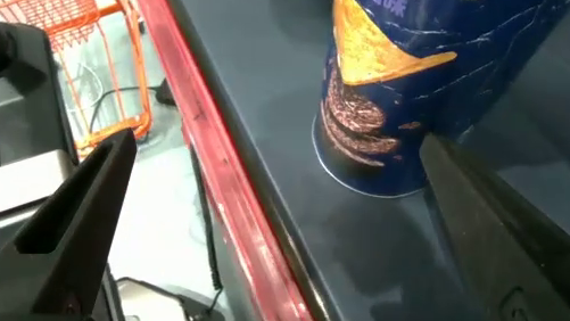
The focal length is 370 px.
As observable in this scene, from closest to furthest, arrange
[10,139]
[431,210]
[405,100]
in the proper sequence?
[405,100]
[431,210]
[10,139]

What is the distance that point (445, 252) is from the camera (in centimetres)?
18.3

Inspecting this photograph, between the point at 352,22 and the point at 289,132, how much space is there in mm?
116

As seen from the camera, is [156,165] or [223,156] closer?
[223,156]

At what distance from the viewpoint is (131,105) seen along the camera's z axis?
1363 mm

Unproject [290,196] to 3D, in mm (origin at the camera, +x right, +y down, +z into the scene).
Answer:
(3, 19, 199)

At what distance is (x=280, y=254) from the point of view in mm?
183

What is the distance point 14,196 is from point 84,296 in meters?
0.326

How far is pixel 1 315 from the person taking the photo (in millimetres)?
57

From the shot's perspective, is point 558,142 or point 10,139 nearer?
point 558,142

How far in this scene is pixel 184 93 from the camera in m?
0.247

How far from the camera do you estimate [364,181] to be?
18.0 cm

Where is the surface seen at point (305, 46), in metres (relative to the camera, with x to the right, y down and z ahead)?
(0.014, -0.079, 0.257)

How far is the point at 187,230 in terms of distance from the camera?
45.50 inches

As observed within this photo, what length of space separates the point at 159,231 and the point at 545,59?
1111 millimetres

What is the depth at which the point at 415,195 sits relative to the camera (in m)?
0.196

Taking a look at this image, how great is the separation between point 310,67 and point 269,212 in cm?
10.6
